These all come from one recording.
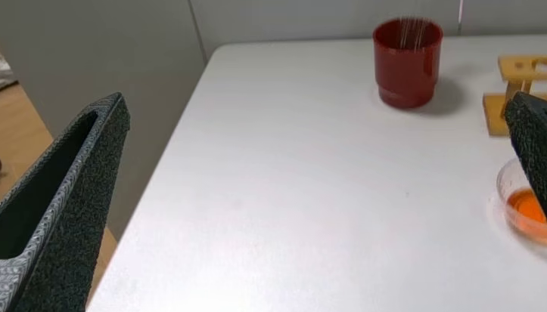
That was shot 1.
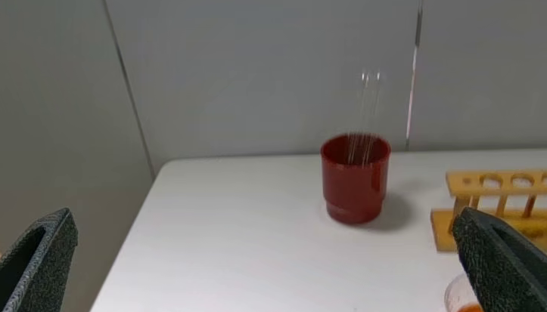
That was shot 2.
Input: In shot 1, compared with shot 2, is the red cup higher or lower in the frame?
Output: Higher.
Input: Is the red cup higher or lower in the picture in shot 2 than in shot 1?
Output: Lower.
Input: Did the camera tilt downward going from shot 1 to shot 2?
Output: No.
